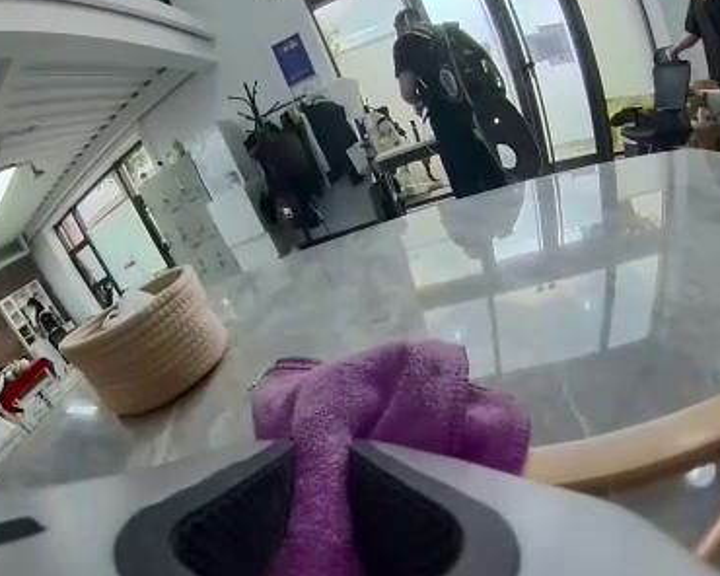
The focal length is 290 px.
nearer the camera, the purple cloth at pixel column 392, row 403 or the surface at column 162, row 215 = The purple cloth at pixel column 392, row 403.
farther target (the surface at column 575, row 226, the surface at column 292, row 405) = The surface at column 575, row 226.
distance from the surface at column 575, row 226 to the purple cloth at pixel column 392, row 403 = 0.300 meters.
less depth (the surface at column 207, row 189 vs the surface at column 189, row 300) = The surface at column 189, row 300.
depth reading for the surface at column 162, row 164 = 2.619 meters.
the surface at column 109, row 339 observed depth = 0.185 meters.
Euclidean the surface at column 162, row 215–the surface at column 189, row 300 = 3.476 meters.
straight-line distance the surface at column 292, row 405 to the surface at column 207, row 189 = 3.143 meters.
